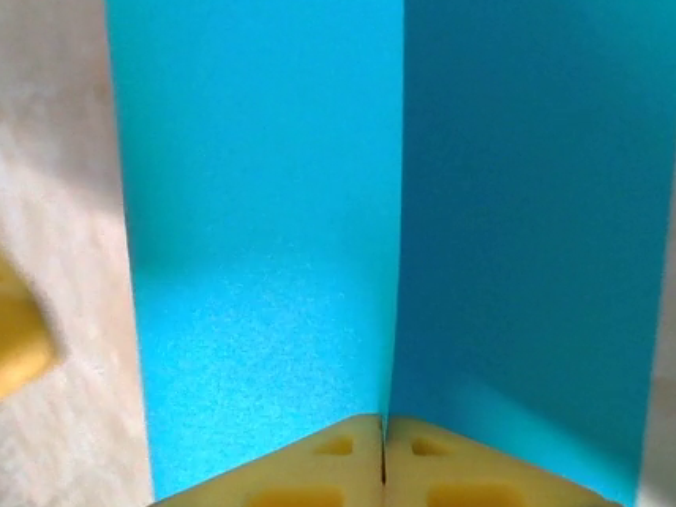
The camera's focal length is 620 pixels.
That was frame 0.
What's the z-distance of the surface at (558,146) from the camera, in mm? 81 mm.
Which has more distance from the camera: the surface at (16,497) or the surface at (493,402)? The surface at (16,497).
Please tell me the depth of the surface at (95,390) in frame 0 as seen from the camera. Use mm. 238 mm.
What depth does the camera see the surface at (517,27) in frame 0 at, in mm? 79 mm.
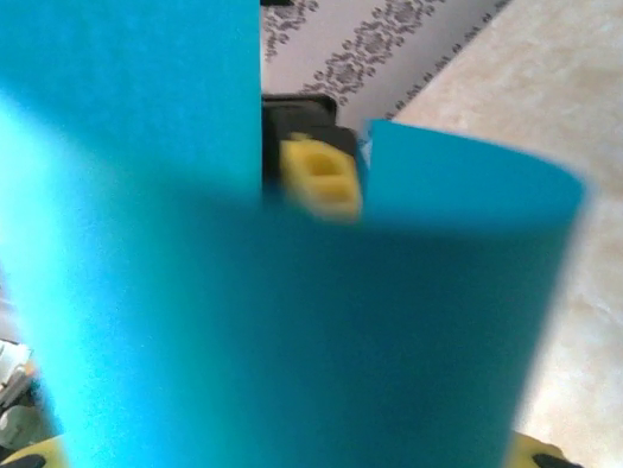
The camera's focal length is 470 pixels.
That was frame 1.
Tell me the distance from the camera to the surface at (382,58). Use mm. 708 mm.
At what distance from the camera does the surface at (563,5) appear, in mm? 557 mm.
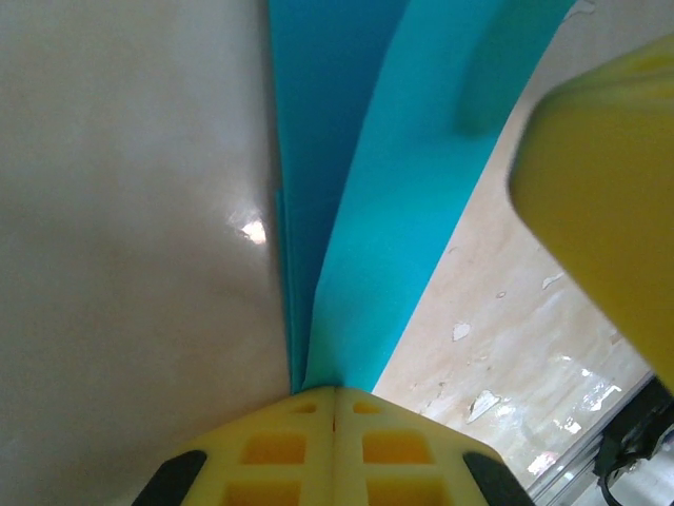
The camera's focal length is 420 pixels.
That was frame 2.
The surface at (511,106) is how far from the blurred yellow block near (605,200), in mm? 46 mm.
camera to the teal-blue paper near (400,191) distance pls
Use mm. 77 mm.
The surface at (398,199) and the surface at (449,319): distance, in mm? 44 mm.
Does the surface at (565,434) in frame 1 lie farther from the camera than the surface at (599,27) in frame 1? Nope.
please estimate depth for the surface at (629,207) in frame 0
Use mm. 79 mm.
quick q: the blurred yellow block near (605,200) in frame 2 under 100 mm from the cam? Yep.
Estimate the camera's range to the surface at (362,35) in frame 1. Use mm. 683 mm.
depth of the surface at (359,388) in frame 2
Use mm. 88 mm.
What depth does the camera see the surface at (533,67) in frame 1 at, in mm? 535 mm.
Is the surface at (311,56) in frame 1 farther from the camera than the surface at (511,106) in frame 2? Yep.
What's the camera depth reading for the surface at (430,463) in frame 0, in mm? 76 mm.
